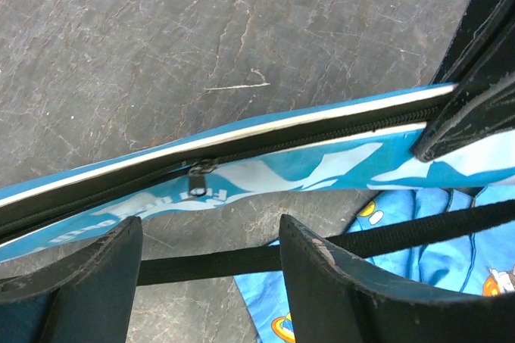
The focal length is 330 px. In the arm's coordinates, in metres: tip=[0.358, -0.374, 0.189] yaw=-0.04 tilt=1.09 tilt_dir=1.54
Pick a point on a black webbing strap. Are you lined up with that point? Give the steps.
Black webbing strap: pixel (221, 268)
Going straight down, the gripper lands at: (214, 238)
Offset right in the image: about 0.007 m
Offset up in the image: about -0.028 m
Image right, in the arm's axes = (cos(yaw), sin(yaw)) = (cos(-0.04), sin(-0.04)) = (0.999, -0.040)
Image up, in the arm's axes = (-sin(yaw), cos(yaw)) = (0.040, 0.999)
Move = offset right * image right + offset up * image up = 0.007 * (0.999, -0.040) + (-0.028) * (0.040, 0.999) = (0.006, -0.028) m
Goal = tip + move = (0.358, -0.374) + (0.006, -0.028) = (0.364, -0.402) m
Length of the move = sqrt(0.006^2 + (-0.028)^2) = 0.029 m
Lined up (within 0.02 m)? 0.029 >= 0.02, so no
